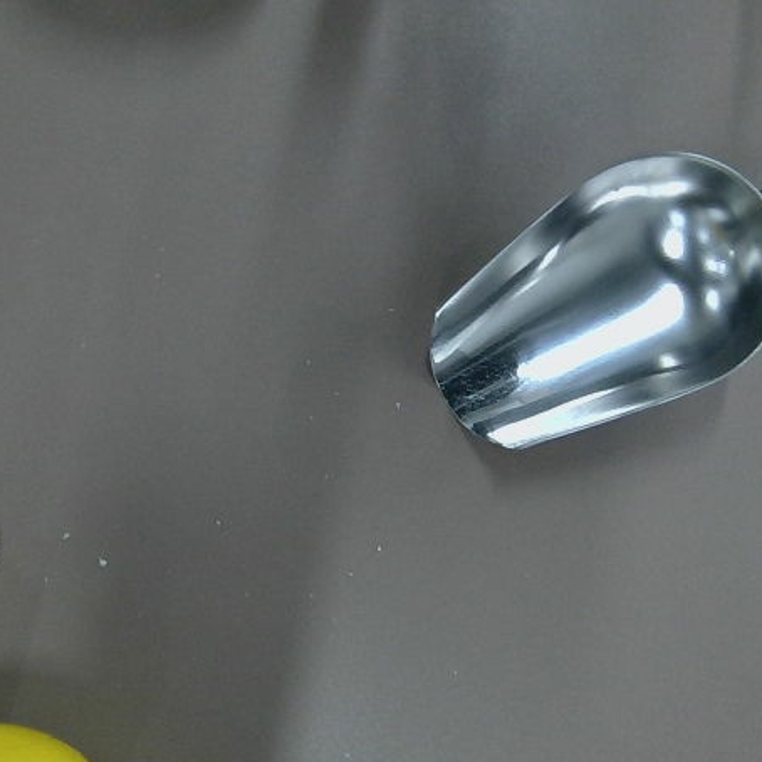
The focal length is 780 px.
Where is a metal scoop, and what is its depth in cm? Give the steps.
Position in the image: (643, 289)
Endpoints: (658, 157), (739, 365)
Size in pixels = √((739 − 658)² + (365 − 157)²) = 223 px
Real size ≈ 9.1 cm
Depth = focal length × real size ÷ size in pixels = 780 × 9.1 ÷ 223 = 31.8 cm
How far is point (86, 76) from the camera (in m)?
0.353
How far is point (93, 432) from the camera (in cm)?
33.9
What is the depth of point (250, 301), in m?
0.346
